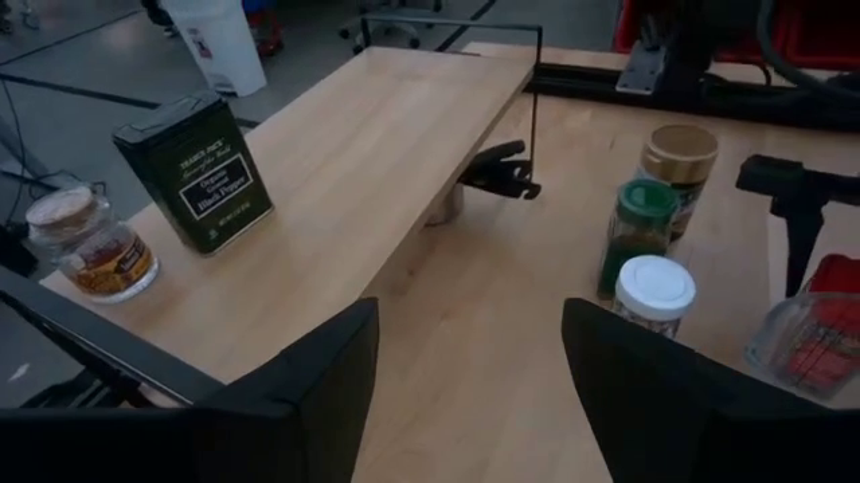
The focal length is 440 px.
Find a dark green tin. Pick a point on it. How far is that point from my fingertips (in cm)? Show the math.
Where the fingertips would meet: at (473, 321), depth ≈ 11.0 cm
Dark green tin: at (199, 169), depth ≈ 24.5 cm
Ahead = object depth − fingertip depth = 24.5 − 11.0 = 13.5 cm
Right of the fingertips ≈ -14.2 cm
Down from the fingertips ≈ -6.2 cm
Straight-line distance = √(ahead² + right² + down²) = √(13.5² + (-14.2)² + (-6.2)²) = 20.6 cm
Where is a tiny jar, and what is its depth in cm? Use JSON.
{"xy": [88, 242], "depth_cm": 23.1}
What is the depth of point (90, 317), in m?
0.205
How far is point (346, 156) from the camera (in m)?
0.339
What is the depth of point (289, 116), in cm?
39.3
